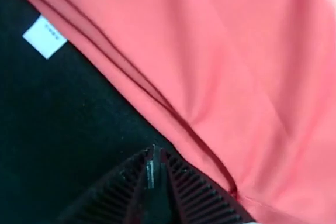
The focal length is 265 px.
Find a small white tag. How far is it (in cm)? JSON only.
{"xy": [45, 36], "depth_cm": 14.4}
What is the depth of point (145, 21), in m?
0.135
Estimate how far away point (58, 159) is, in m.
0.159
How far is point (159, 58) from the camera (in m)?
0.138
